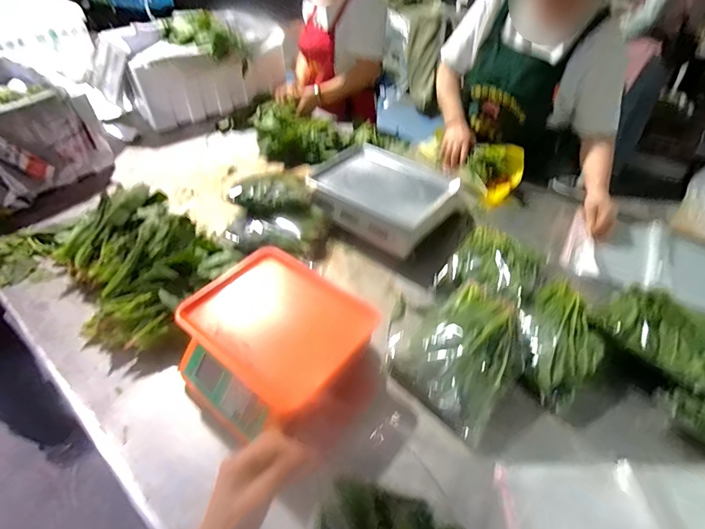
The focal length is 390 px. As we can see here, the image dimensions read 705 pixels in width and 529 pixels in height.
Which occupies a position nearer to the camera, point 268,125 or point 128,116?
point 268,125

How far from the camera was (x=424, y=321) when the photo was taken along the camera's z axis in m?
0.79

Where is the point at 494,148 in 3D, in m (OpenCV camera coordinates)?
(0.421, -0.343, 1.171)

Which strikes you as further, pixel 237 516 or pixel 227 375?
pixel 227 375

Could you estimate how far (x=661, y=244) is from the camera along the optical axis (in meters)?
0.98

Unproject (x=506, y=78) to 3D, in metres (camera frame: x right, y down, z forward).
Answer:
(0.436, -0.528, 1.119)

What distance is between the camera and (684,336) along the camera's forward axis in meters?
0.68

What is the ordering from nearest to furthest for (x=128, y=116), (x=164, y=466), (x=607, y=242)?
(x=164, y=466) → (x=607, y=242) → (x=128, y=116)

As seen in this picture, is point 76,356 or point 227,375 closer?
point 227,375

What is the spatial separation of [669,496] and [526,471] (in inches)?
8.34

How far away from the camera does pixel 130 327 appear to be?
771mm

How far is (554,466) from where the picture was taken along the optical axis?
612 millimetres

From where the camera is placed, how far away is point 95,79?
5.101 ft

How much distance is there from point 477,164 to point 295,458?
40.27 inches

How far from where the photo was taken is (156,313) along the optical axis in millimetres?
777

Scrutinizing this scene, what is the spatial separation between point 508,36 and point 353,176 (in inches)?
23.51

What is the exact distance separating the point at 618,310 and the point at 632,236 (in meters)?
0.40

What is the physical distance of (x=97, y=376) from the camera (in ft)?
2.51

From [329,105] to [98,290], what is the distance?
1071 mm

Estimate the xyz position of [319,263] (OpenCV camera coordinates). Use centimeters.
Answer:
(-8.0, -0.3, 95.7)

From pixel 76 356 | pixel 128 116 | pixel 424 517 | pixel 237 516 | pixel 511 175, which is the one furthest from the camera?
pixel 128 116

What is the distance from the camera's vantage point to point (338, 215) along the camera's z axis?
1.00 m

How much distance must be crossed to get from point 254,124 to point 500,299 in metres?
1.17
